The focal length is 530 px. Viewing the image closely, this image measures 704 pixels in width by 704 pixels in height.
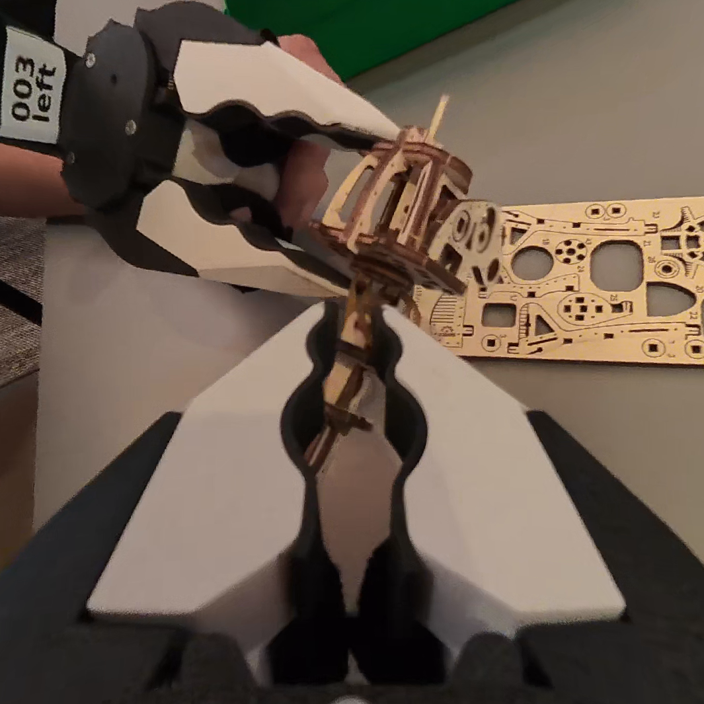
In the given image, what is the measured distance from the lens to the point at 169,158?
0.224 m

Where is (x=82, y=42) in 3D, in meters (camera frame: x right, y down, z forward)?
(-0.245, -0.281, 0.500)

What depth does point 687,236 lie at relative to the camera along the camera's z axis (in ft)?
0.837

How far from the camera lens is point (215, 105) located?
0.631 feet

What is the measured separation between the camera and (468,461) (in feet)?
0.276

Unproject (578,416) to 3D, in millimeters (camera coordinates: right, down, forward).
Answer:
(104, 30, 240)

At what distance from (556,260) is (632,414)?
0.085 metres

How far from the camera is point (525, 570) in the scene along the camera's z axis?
67 mm

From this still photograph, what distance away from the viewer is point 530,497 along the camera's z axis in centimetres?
7.8

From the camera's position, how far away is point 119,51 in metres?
0.215

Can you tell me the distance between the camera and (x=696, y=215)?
0.845 ft

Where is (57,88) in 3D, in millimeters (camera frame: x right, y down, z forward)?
(-123, -110, 230)

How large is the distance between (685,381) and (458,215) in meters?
0.151

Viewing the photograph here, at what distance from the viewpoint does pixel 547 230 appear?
0.914 ft
